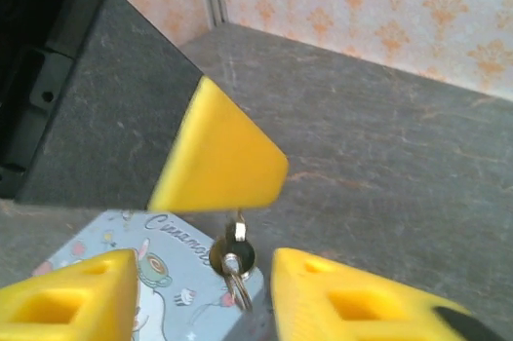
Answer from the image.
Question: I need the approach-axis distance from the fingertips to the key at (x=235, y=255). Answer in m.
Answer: The key at (x=235, y=255) is 0.015 m ahead.

